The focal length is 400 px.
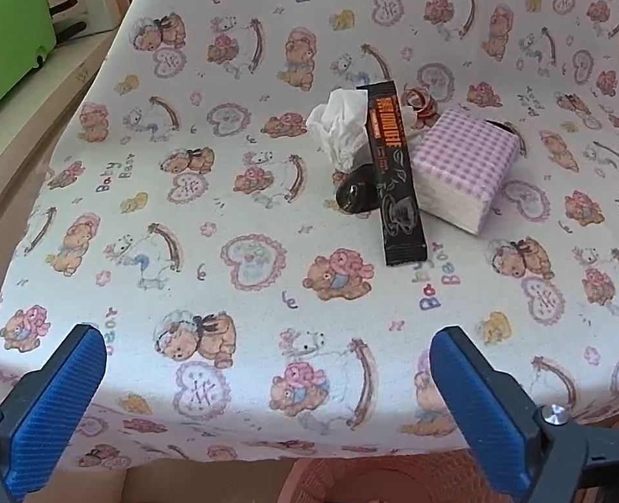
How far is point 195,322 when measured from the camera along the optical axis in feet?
0.587

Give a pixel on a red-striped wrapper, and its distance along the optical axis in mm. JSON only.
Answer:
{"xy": [421, 104], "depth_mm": 268}

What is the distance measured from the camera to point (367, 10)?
0.825ft

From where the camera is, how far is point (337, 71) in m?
0.285

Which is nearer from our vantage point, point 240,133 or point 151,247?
point 151,247

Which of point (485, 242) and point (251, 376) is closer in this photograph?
point (251, 376)

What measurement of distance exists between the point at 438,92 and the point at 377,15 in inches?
3.16

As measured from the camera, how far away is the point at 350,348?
0.557 feet

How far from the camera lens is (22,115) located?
27.9 centimetres

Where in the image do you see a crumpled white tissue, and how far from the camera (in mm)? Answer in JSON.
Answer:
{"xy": [337, 124], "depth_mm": 209}

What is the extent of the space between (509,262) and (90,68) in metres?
0.436

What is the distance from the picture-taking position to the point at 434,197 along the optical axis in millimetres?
205

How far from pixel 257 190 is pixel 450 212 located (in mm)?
112

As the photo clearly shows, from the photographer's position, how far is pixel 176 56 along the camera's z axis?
0.250 m

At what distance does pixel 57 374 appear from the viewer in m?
0.077

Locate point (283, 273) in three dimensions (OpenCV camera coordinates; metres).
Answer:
(-0.012, 0.011, 0.195)

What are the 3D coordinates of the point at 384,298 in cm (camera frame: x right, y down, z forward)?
(3.5, 2.2, 18.5)

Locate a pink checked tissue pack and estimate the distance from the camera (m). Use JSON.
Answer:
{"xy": [467, 169], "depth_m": 0.196}

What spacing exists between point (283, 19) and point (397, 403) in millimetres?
259

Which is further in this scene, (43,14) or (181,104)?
(43,14)
